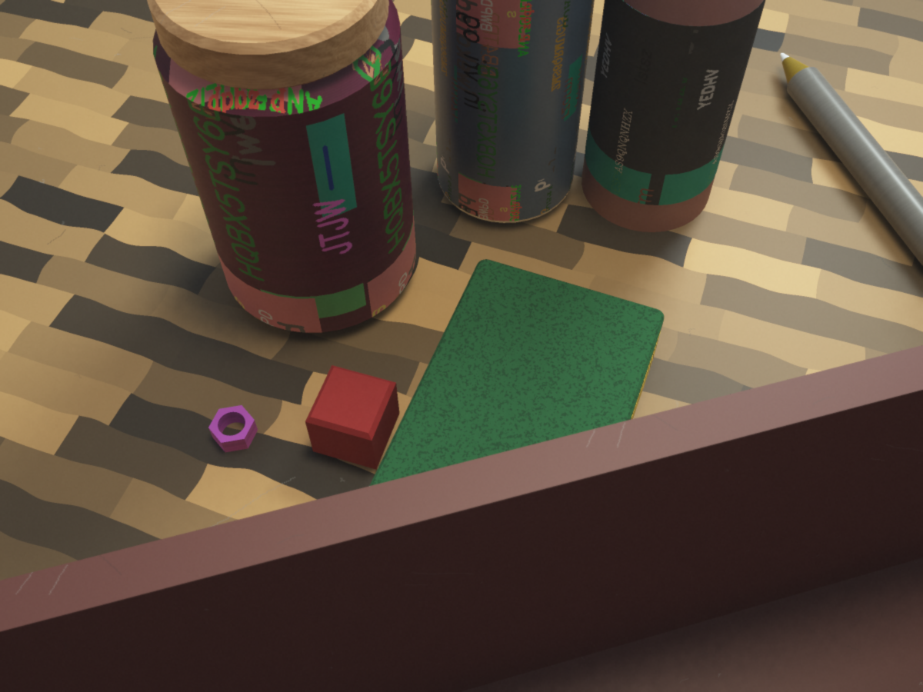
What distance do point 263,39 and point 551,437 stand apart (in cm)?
13.8

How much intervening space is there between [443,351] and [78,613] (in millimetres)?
163

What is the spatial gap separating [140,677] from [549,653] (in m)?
0.114

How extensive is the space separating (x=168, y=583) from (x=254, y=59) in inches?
5.40

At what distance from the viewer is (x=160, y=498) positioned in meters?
0.317

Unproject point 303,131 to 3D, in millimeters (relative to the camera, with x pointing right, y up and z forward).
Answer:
(-43, 58, 270)

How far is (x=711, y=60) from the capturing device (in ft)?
1.023

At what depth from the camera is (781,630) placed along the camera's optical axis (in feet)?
0.946

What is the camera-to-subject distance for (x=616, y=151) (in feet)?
1.157

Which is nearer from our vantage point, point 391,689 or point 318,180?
point 391,689

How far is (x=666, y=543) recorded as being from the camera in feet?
0.746

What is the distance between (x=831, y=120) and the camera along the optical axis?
394mm

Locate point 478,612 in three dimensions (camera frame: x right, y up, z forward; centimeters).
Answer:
(0.4, -6.1, 23.0)

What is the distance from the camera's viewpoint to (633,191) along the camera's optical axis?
36.2 centimetres

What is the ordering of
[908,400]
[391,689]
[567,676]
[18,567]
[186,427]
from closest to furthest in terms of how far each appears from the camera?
[908,400], [391,689], [567,676], [18,567], [186,427]

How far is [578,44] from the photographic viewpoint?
321 mm

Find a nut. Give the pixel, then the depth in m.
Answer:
(228, 419), 0.329 m

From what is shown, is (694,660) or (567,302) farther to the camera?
(567,302)
